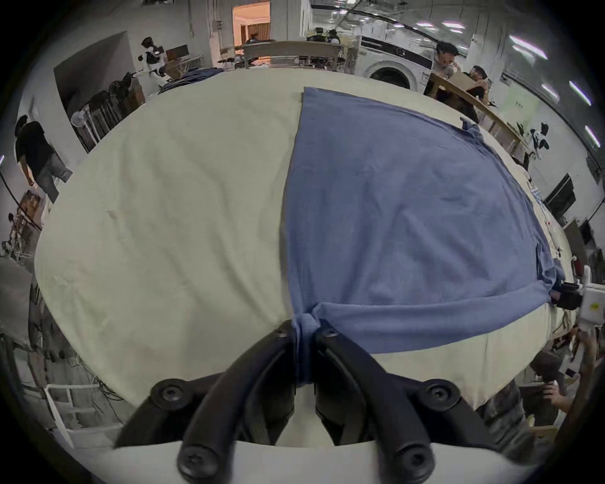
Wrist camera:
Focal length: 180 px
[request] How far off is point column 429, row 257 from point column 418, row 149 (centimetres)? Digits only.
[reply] 19
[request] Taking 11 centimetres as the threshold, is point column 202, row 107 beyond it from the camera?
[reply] Yes.
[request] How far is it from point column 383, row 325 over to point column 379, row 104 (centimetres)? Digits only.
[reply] 41
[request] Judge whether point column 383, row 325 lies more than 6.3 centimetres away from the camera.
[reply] Yes.
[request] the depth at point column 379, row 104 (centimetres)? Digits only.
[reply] 29
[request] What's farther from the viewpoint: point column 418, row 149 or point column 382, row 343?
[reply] point column 418, row 149
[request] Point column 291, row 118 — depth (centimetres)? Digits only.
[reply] 24
